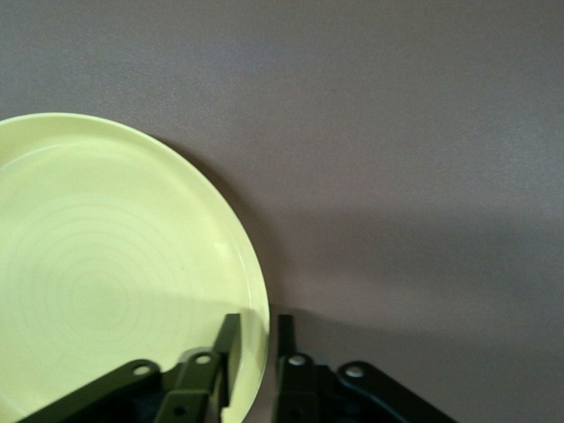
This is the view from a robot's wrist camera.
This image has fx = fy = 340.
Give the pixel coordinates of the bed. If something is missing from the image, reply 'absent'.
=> absent
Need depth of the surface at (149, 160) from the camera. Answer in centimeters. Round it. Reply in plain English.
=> Roughly 15 cm from the viewpoint.
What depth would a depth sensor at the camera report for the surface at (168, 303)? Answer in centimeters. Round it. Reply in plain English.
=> Maybe 16 cm.
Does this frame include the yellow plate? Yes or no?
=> yes
